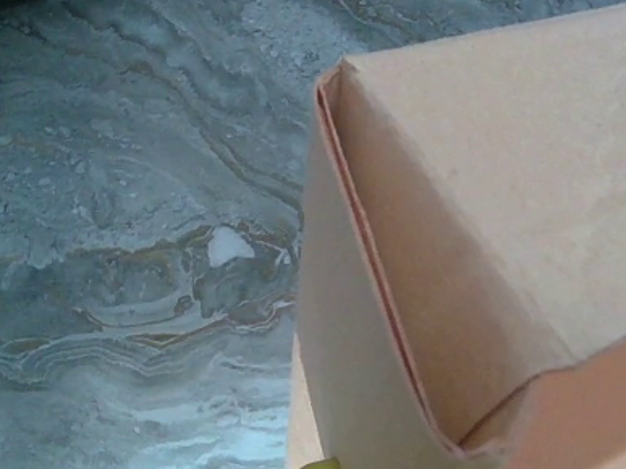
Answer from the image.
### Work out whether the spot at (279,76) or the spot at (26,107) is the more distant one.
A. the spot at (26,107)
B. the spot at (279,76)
B

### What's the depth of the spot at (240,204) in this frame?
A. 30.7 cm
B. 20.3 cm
A

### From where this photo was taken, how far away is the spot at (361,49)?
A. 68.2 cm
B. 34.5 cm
B

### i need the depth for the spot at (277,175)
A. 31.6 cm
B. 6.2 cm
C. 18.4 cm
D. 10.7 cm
A

